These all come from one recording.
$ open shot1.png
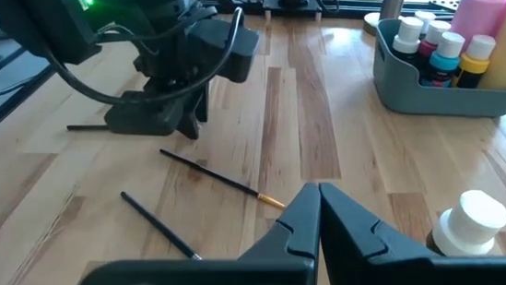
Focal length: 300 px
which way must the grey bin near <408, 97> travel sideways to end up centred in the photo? Left.
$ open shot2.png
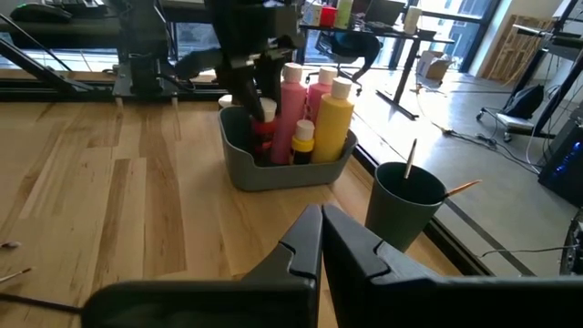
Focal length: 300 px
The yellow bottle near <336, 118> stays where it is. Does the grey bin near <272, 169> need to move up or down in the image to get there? Up.
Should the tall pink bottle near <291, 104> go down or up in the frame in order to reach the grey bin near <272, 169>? Down.
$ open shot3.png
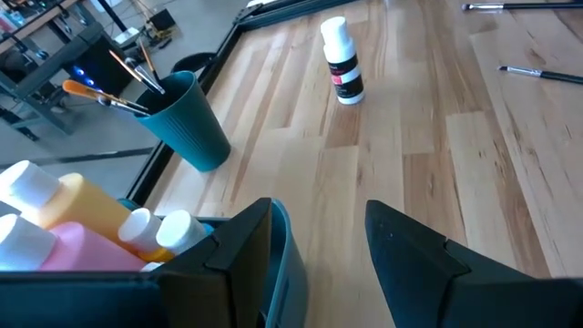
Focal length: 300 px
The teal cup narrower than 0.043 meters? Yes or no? No.
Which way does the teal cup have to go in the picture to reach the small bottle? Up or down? Up.
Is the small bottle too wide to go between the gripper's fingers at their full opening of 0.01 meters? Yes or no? Yes.
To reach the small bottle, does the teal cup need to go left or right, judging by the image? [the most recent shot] Right.
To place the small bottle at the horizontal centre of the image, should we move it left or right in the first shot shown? Left.
